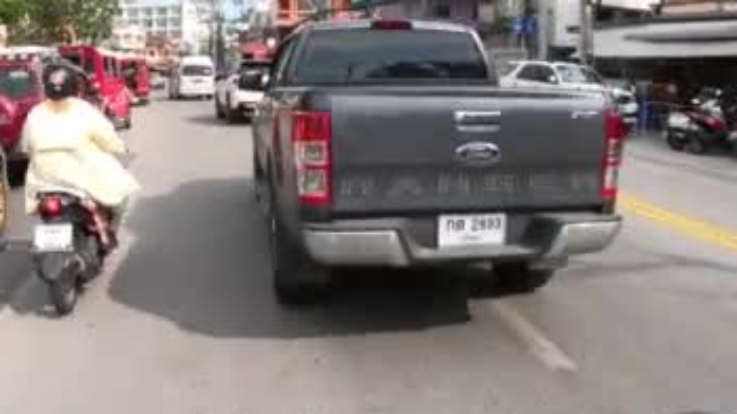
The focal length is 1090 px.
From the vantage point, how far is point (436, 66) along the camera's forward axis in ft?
27.2

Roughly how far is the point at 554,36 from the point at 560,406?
44.5 meters

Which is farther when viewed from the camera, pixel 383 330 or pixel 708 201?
pixel 708 201

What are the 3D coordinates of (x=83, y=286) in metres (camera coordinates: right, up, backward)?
(-2.03, -0.56, -7.63)

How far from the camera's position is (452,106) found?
5843mm

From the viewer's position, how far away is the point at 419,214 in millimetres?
5954

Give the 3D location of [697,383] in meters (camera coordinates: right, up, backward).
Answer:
(1.65, -0.89, -5.64)

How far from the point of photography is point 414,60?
8.27 meters

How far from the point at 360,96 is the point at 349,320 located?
1.56 meters

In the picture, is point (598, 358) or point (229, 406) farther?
point (598, 358)

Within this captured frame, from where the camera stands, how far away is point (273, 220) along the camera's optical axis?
285 inches

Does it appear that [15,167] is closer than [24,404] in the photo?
No

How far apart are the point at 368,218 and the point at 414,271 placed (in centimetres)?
221

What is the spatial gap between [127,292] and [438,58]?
2.91 metres

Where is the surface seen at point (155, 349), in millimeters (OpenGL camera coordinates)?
(-1208, -809, -6088)

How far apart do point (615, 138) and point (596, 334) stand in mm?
1184

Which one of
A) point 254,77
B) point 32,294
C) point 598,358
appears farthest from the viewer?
point 254,77

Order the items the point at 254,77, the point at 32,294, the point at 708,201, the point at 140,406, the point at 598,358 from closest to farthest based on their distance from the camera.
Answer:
1. the point at 140,406
2. the point at 598,358
3. the point at 32,294
4. the point at 254,77
5. the point at 708,201

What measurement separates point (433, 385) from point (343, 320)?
132 centimetres

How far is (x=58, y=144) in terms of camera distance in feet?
23.5

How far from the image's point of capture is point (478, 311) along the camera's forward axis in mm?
7006

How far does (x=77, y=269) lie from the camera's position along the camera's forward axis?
7015 mm

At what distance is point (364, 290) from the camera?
294 inches
